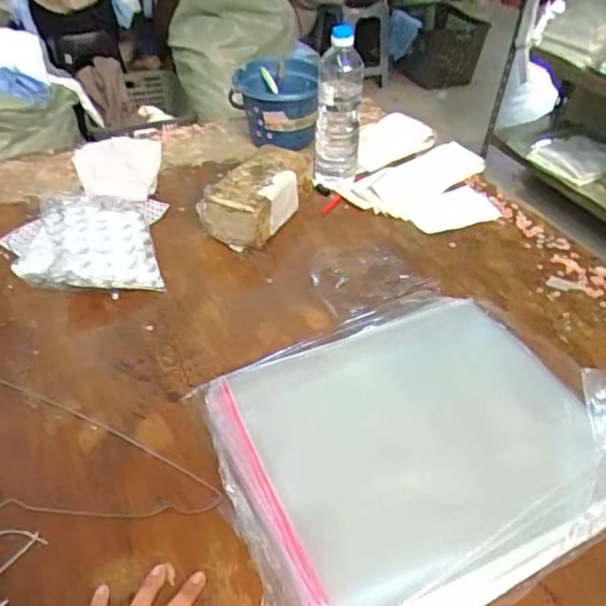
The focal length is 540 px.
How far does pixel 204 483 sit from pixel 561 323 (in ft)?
1.674

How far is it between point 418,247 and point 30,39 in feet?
5.066

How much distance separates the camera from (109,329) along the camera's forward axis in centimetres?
74.3

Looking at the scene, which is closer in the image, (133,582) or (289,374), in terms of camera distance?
(133,582)

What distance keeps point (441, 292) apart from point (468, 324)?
3.06 inches

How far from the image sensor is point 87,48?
216.8 centimetres

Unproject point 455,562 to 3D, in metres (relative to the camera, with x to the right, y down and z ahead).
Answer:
(0.138, 0.235, 0.488)

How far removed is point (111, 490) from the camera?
566 mm

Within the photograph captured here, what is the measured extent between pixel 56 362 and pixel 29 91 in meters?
1.375

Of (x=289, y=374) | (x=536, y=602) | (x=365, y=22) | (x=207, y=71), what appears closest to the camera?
(x=536, y=602)

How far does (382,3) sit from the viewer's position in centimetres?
241.5

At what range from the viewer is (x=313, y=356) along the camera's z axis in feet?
2.180

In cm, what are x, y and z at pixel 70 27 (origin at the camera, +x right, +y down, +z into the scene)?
(-88.8, -105.2, 205.9)

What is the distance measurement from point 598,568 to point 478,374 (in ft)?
0.740

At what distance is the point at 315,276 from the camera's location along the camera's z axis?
0.769m

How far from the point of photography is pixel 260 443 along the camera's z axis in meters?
0.582

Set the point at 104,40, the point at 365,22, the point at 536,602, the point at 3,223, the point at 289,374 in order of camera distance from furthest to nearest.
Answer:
the point at 365,22, the point at 104,40, the point at 3,223, the point at 289,374, the point at 536,602

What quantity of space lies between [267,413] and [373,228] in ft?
1.320

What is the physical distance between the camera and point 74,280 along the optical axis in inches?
29.67

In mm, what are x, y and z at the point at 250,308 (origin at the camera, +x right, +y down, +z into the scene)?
(-73, 8, 748)

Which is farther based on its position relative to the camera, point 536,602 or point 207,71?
point 207,71

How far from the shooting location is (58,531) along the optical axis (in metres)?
0.534
